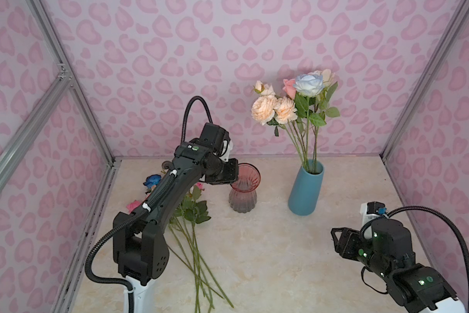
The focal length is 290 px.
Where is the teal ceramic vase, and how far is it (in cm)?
(303, 200), 103.4 cm
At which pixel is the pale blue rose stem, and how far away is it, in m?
(308, 85), 0.732 m
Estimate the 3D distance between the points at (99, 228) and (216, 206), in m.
0.42
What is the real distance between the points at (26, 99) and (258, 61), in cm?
69.5
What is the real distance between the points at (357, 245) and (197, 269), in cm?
48.5
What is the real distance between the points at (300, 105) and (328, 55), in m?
0.29
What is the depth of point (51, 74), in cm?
89.8
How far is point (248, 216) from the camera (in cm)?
104.0
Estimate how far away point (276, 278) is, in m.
0.90
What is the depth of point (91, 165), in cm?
114.0
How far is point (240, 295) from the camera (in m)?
0.87
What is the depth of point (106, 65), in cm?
95.9
